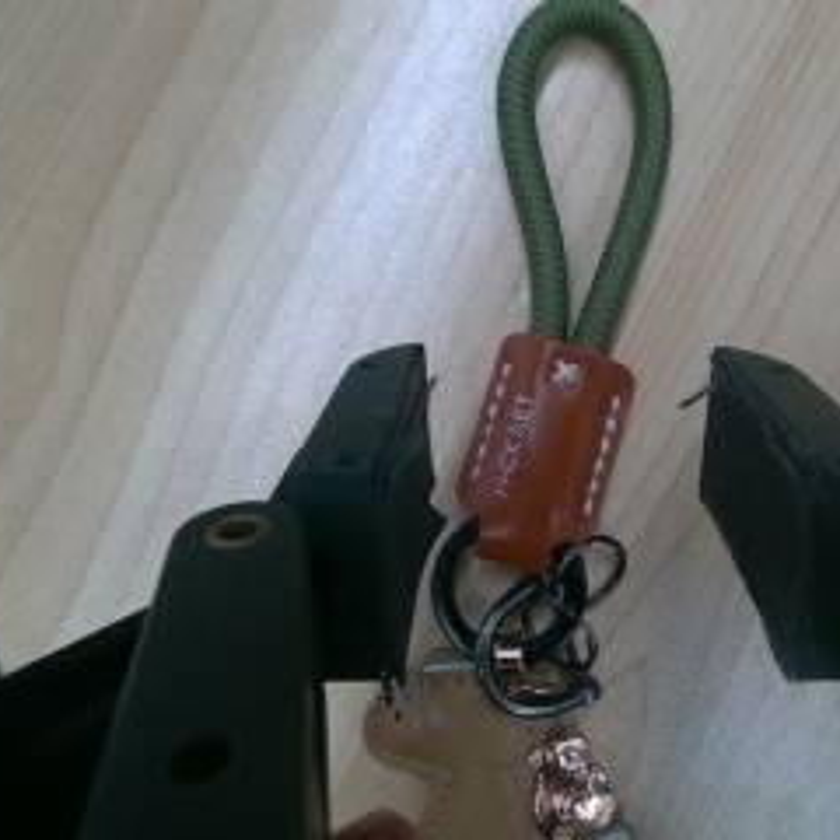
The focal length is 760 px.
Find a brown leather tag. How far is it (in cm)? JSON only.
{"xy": [554, 411], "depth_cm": 13.2}
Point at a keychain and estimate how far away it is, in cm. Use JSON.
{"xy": [474, 729], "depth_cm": 13.7}
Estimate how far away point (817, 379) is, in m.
0.145
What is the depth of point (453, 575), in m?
0.139
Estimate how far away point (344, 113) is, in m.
0.142
